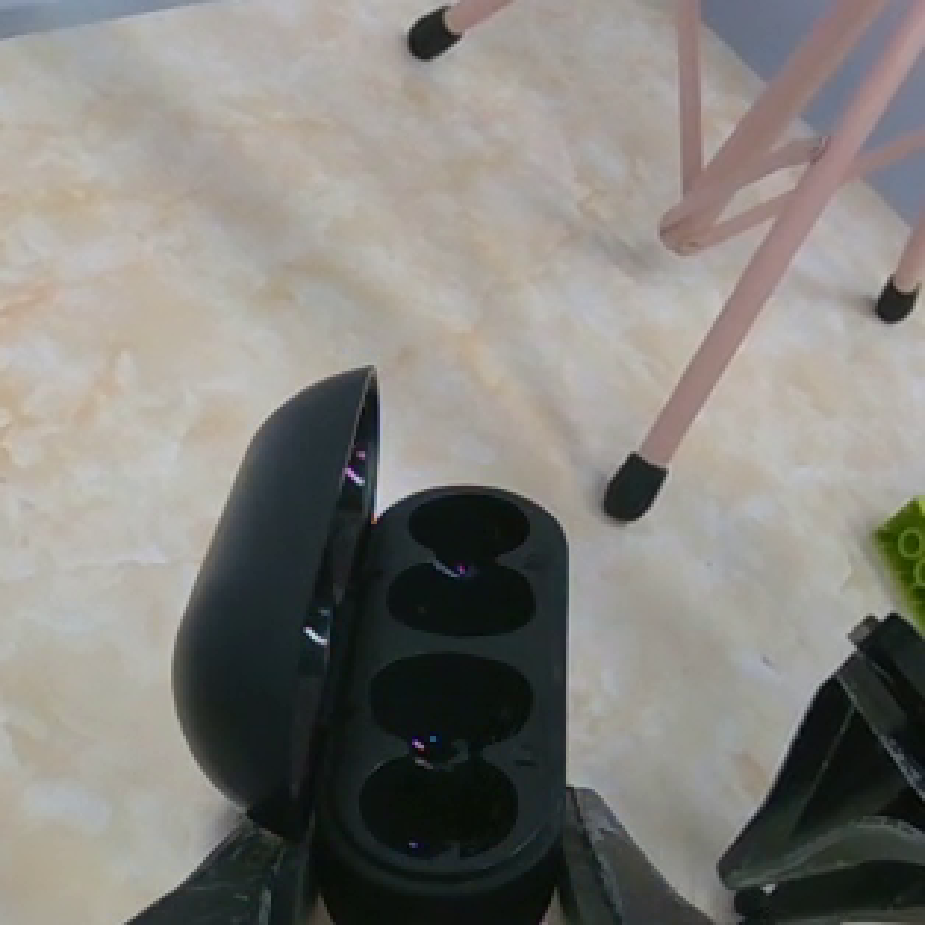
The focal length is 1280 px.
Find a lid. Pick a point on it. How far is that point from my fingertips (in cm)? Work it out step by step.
Where the fingertips would meet: at (433, 819), depth ~ 14.9 cm
Lid: at (251, 655), depth ~ 11.5 cm
Ahead = object depth - fingertip depth = 11.5 - 14.9 = -3.4 cm
Right of the fingertips ~ -1.6 cm
Down from the fingertips ~ -1.9 cm
Distance = sqrt(ahead**2 + right**2 + down**2) = sqrt((-3.4)**2 + (-1.6)**2 + (-1.9)**2) = 4.2 cm
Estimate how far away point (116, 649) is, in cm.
40.4
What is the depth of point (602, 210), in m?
0.65
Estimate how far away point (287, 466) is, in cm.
13.5
